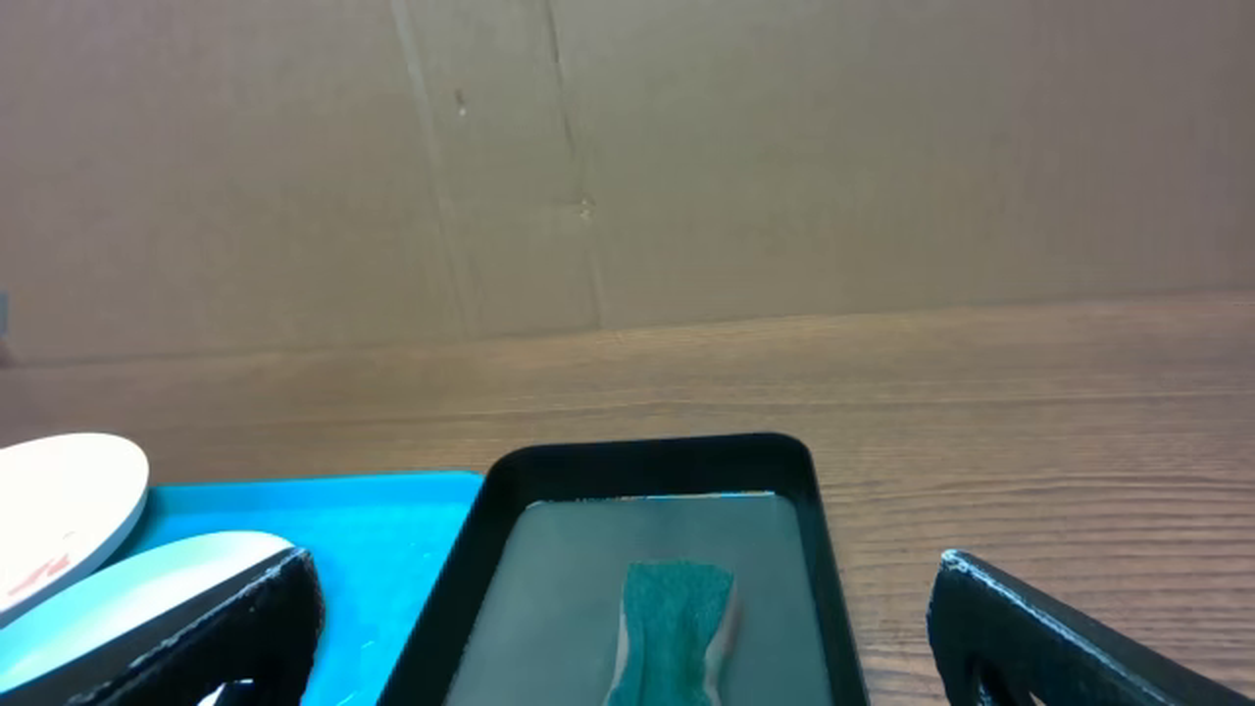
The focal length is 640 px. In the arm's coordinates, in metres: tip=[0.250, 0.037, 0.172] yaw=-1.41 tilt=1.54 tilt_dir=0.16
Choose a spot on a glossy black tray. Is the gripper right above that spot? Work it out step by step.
Glossy black tray: at (648, 471)
Going straight down, the gripper lands: below the image
Gap right in the image ≈ -0.010 m
Gap up in the image ≈ 0.250 m
Image right, in the arm's axes = (cos(yaw), sin(yaw)) = (cos(-1.41), sin(-1.41)) = (0.160, -0.987)
Image up, in the arm's axes = (-sin(yaw), cos(yaw)) = (0.987, 0.160)
Move = gap right × image right + gap up × image up = -0.010 × (0.160, -0.987) + 0.250 × (0.987, 0.160) = (0.245, 0.050) m
Target = tip + move = (0.250, 0.037) + (0.245, 0.050) = (0.495, 0.087) m
Distance to move = √(0.245² + 0.050²) = 0.250 m
Lined up (within 0.02 m)? 0.250 ≥ 0.02, so no
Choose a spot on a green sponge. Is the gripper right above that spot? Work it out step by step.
Green sponge: at (673, 618)
Going straight down, the gripper lands: below the image
Gap right in the image ≈ -0.001 m
Gap up in the image ≈ 0.128 m
Image right, in the arm's axes = (cos(yaw), sin(yaw)) = (cos(-1.41), sin(-1.41)) = (0.160, -0.987)
Image up, in the arm's axes = (-sin(yaw), cos(yaw)) = (0.987, 0.160)
Move = gap right × image right + gap up × image up = -0.001 × (0.160, -0.987) + 0.128 × (0.987, 0.160) = (0.126, 0.021) m
Target = tip + move = (0.250, 0.037) + (0.126, 0.021) = (0.376, 0.058) m
Distance to move = √(0.126² + 0.021²) = 0.128 m
Lined up (within 0.02 m)? 0.128 ≥ 0.02, so no
